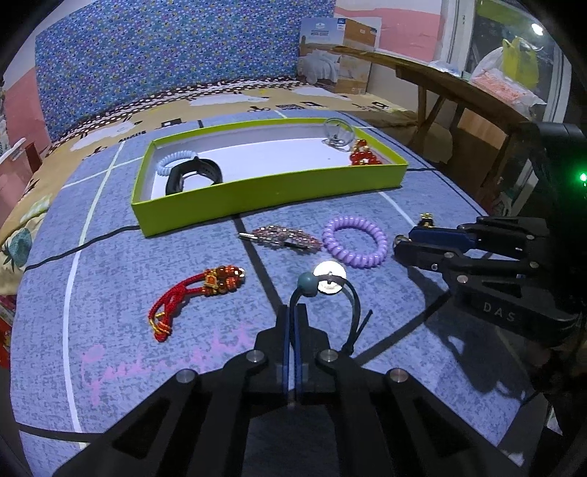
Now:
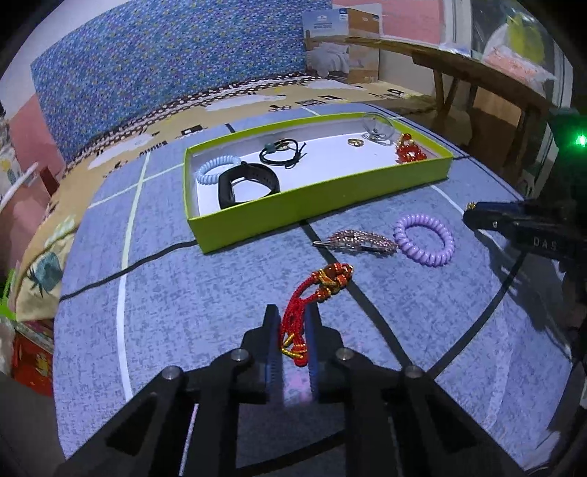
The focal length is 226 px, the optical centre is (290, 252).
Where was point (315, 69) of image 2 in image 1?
[305, 75]
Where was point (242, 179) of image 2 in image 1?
[194, 173]
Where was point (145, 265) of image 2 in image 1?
[97, 243]
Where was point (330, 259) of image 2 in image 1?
[251, 251]
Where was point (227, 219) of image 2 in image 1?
[165, 207]
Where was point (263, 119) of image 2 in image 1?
[232, 117]
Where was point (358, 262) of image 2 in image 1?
[277, 256]
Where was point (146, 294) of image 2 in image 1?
[93, 268]
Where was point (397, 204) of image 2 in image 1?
[335, 206]
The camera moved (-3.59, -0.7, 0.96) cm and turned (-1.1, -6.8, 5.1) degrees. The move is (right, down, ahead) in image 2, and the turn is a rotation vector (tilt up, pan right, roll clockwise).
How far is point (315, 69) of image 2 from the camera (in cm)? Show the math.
In image 1: (305, 75)
Lens distortion: too large to triangulate
Depth by eye: about 110.8 cm
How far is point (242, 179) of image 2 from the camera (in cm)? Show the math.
In image 1: (194, 173)
Lens distortion: too large to triangulate
Depth by eye: about 22.0 cm
